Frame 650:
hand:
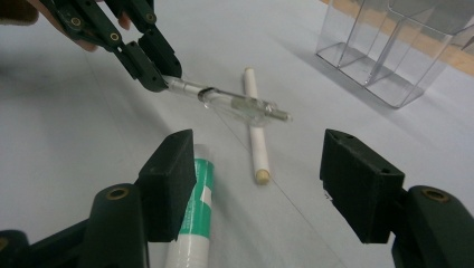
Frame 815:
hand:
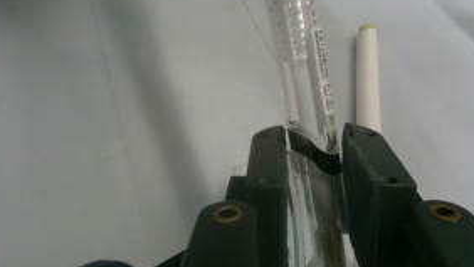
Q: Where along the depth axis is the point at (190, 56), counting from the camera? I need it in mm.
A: Approx. 215 mm
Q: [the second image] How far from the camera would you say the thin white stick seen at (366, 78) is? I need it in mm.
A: Approx. 196 mm
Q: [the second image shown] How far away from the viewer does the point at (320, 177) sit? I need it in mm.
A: Approx. 93 mm
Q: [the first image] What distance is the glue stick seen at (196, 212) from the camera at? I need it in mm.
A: Approx. 160 mm
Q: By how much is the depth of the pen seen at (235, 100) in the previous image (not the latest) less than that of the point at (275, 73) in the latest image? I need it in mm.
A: 60 mm
